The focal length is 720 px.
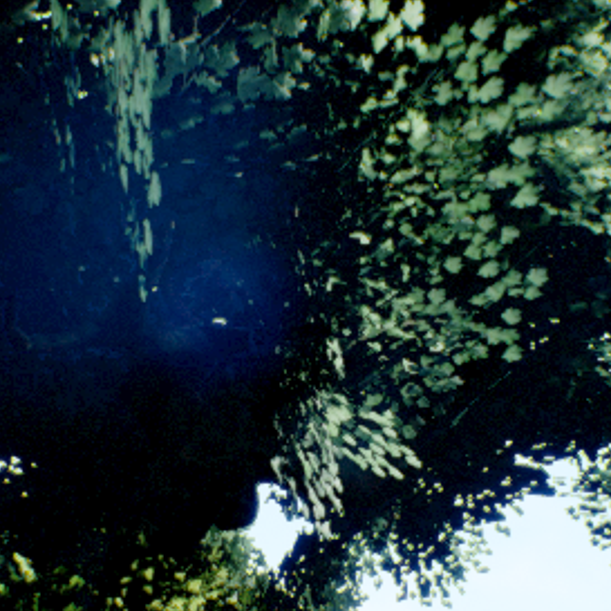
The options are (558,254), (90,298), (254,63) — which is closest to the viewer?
(90,298)

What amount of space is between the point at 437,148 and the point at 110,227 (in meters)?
6.74

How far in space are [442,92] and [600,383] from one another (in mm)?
11848

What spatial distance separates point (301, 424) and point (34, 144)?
7650 millimetres

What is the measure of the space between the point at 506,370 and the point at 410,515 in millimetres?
10438

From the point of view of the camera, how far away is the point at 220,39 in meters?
14.2

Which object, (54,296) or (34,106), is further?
(54,296)

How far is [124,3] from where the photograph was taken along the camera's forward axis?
1312 centimetres

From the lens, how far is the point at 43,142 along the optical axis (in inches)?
552

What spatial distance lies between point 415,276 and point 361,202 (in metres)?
1.95

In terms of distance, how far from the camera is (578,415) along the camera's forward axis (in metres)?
25.4

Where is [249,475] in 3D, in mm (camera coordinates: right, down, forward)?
(-1740, 5308, 21596)

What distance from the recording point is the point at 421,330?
50.1ft

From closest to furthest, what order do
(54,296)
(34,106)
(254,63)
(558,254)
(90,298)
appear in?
1. (34,106)
2. (54,296)
3. (90,298)
4. (254,63)
5. (558,254)

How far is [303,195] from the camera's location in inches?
630

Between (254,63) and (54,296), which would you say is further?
(254,63)

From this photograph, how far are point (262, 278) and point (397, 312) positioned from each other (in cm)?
337

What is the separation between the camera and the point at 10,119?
43.6 feet

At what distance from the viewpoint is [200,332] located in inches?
701

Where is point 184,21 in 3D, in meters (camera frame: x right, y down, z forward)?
(-2.23, -5.12, 13.76)

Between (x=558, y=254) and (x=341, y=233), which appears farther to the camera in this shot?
(x=558, y=254)

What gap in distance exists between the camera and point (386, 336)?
15212 mm

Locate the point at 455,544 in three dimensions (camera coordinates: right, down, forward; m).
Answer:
(6.39, 10.31, 29.77)
